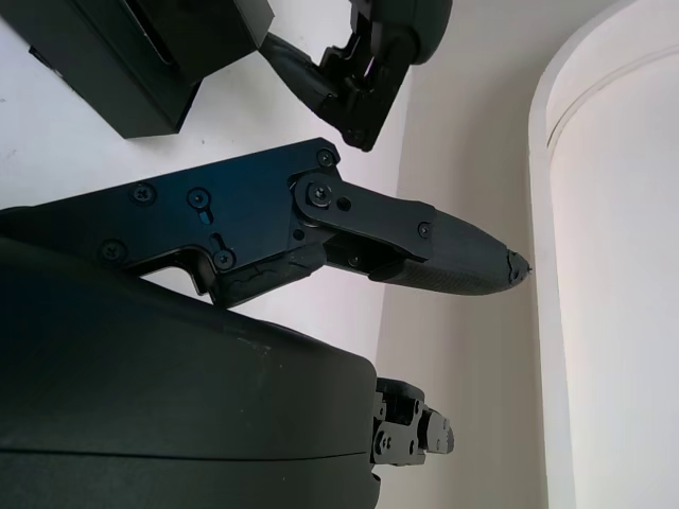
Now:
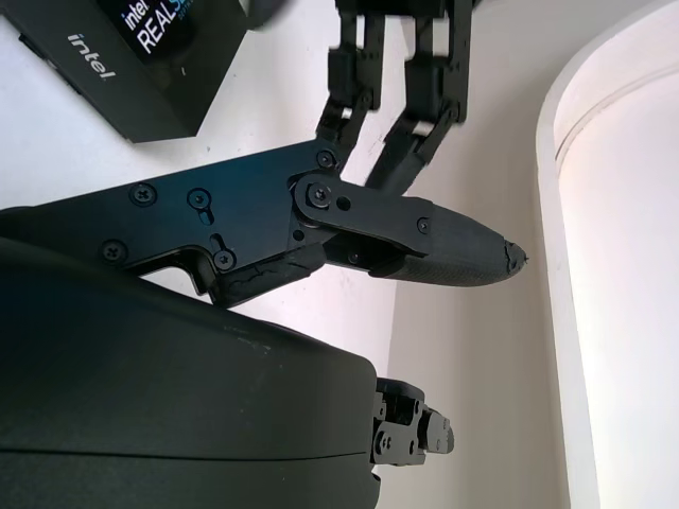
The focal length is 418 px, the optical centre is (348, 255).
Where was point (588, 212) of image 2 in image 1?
[577, 195]
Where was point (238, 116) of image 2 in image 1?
[230, 108]
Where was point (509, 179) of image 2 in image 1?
[502, 161]
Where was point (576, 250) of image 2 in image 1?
[564, 233]
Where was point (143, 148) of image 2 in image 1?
[140, 145]
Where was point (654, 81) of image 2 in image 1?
[648, 64]
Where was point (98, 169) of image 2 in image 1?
[98, 166]
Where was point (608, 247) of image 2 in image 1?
[595, 230]
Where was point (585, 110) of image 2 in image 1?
[579, 93]
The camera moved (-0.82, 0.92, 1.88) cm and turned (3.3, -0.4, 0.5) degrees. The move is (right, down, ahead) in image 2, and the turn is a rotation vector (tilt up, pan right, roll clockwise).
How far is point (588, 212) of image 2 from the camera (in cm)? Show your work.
Match in image 1: (577, 195)
Lens distortion: small
Corrected for the turn = (577, 195) rotated by (-3.3, 0.4, -0.5) degrees = (579, 217)
Disparity in x = 579 - 588 = -9 px, too small to triangulate
Depth ~ 83.0 cm
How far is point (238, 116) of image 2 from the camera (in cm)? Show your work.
Match in image 1: (230, 108)
Lens distortion: small
Corrected for the turn = (230, 108) rotated by (-3.3, 0.4, -0.5) degrees = (234, 136)
Disparity in y = 136 - 116 = 20 px
Pixels from centre = 136 - 255 = -119 px
Depth = (focal length * move down - pixels from centre * move ahead) / disparity = (418 * 0.92 - (-119) * 1.88) / 20 = (384.56 - (-223.72)) / 20 = 608.28 / 20 = 30.4 cm
